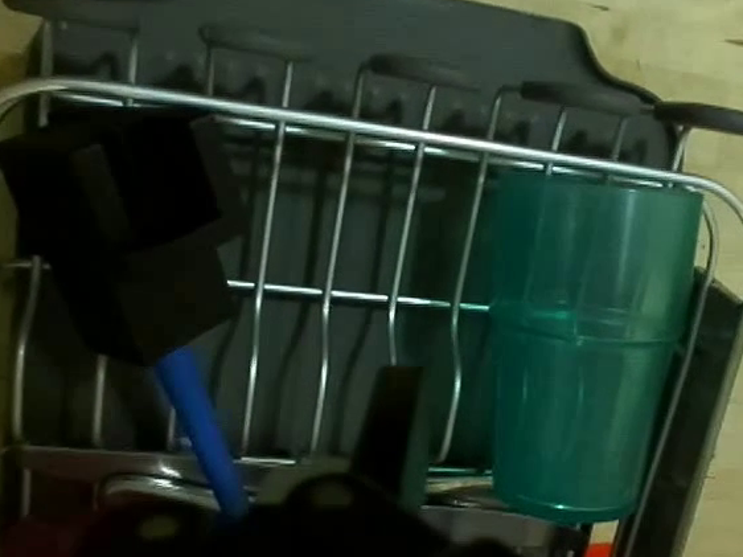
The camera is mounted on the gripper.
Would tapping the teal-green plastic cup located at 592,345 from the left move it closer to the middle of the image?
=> No.
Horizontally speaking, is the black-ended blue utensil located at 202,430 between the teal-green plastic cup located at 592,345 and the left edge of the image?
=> Yes.
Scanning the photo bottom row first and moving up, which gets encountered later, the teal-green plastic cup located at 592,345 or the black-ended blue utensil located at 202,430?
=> The teal-green plastic cup.
